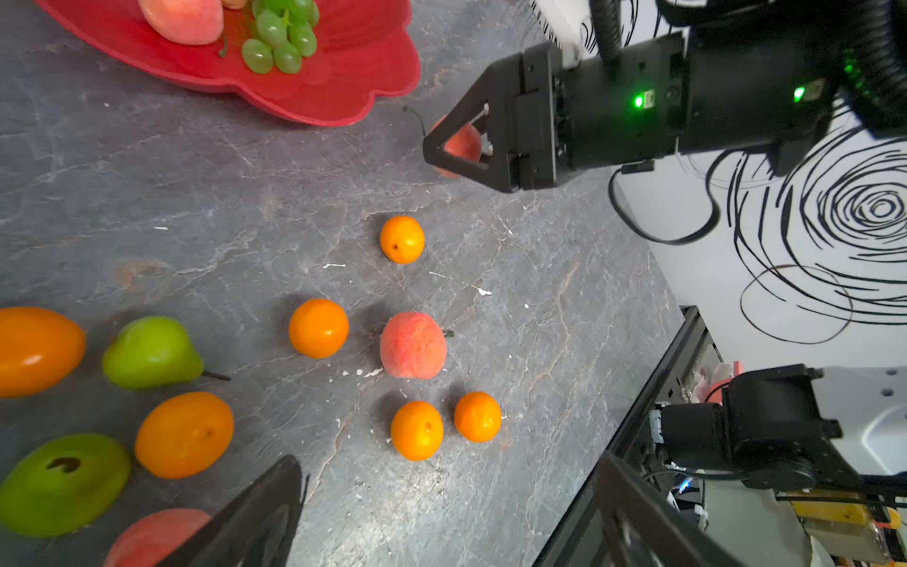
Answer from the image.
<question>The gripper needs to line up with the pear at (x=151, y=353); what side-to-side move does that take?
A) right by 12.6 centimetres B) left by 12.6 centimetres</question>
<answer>B)</answer>
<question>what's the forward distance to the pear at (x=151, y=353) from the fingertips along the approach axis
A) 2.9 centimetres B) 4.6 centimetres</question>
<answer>B)</answer>
